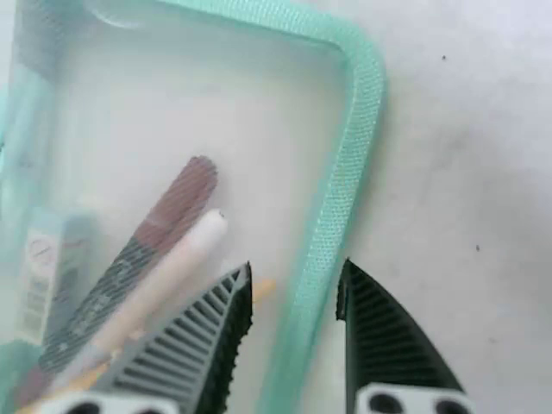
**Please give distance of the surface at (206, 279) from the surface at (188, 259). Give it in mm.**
15 mm.

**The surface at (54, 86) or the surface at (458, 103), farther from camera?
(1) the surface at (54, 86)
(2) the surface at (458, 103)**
1

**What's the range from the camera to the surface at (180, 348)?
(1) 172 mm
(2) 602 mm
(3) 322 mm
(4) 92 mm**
4

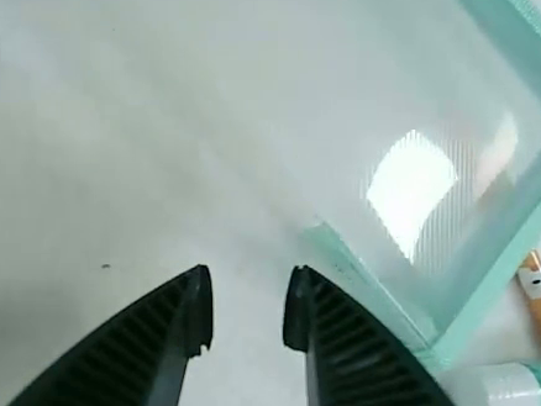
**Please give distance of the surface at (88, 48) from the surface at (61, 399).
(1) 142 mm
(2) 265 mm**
1

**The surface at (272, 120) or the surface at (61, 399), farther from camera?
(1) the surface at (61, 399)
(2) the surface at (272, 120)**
2

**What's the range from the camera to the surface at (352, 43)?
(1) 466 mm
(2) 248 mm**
2

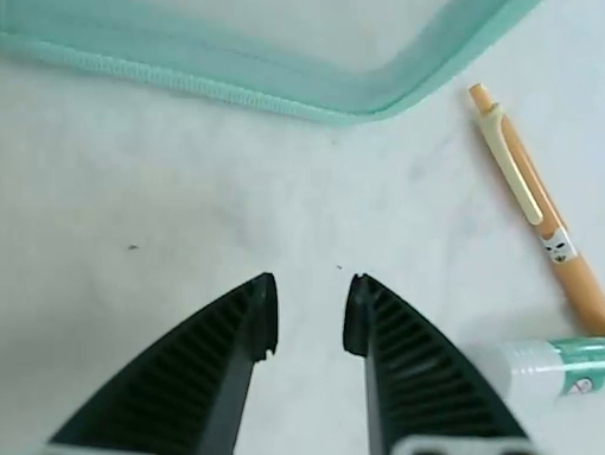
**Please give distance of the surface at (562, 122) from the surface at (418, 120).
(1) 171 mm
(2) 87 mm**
2

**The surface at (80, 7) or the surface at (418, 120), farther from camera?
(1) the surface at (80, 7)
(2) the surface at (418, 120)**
2

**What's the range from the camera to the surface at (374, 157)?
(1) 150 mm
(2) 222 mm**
2

